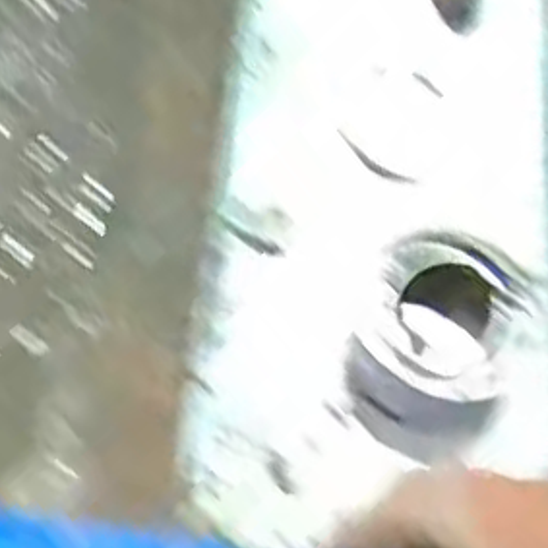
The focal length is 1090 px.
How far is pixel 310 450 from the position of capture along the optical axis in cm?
45.7

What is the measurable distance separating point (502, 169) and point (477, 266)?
0.242ft

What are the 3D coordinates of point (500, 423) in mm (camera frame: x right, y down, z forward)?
(92, 60, 452)

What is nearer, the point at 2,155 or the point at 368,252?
the point at 368,252

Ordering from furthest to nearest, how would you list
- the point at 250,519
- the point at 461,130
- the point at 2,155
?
the point at 2,155
the point at 461,130
the point at 250,519

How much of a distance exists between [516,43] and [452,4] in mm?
38

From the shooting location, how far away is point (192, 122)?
0.528 metres

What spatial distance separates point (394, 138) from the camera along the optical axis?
0.508 m

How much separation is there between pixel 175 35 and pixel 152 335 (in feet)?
0.523

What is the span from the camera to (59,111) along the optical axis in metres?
0.583

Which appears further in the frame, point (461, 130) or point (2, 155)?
point (2, 155)

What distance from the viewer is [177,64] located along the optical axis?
55.3 centimetres

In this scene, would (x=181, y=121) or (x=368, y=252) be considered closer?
(x=368, y=252)

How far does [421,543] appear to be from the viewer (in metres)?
0.252

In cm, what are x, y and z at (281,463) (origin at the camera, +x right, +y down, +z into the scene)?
(0.3, 7.7, 45.4)

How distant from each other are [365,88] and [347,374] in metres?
0.140

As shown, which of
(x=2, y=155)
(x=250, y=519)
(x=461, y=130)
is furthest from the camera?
(x=2, y=155)

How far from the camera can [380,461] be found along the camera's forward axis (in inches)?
18.05

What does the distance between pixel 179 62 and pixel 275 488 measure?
0.226 meters

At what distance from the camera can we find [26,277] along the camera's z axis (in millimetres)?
542

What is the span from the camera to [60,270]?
53.9 centimetres

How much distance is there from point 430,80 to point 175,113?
127mm

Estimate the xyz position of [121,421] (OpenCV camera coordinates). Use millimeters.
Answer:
(-73, 70, 528)
